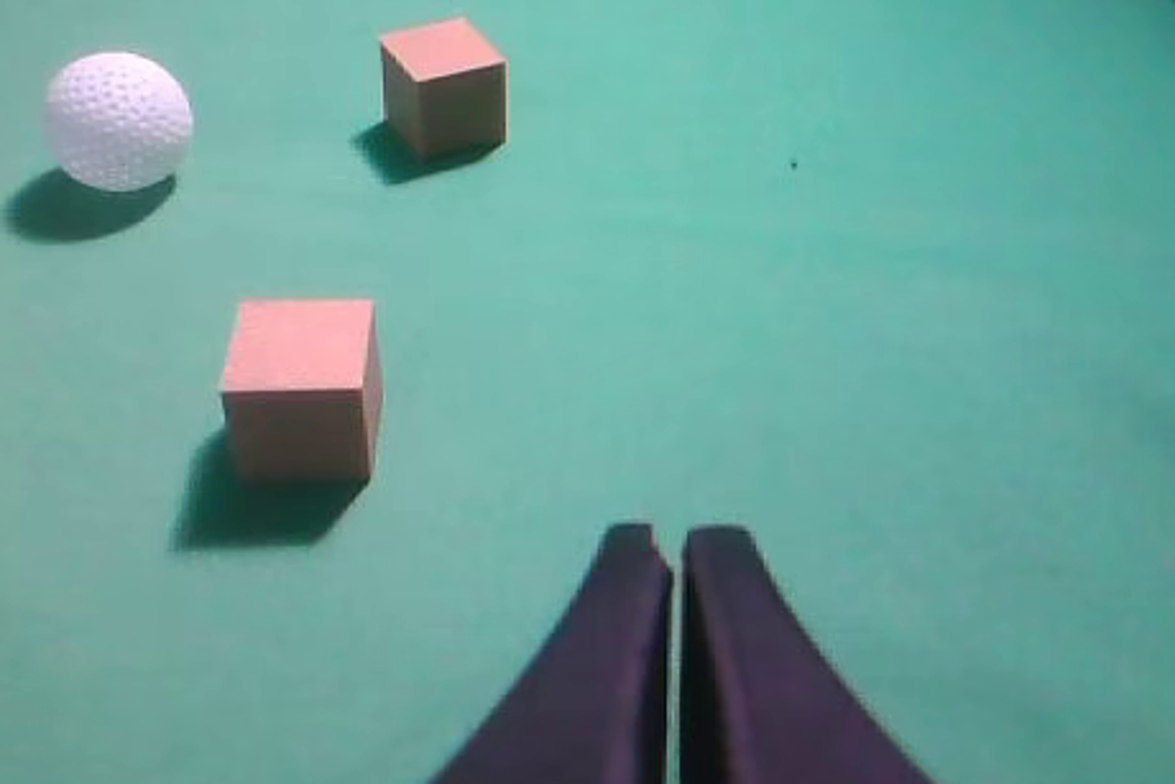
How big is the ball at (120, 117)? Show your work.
Actual size ≈ 4.1 cm
Endpoints: (120, 52), (120, 192)
Size in the image = 192 - 52 = 140 px
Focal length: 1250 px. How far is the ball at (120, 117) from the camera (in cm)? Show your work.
Distance = focal length × actual size / size in the image = 1250 × 4.1 / 140 = 36.6 cm
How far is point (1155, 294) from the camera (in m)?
0.38
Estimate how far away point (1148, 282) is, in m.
0.38
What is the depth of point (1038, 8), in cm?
52.3
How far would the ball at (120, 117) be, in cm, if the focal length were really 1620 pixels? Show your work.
Distance = focal length × actual size / size in the image = 1620 × 4.1 / 140 = 47.4 cm
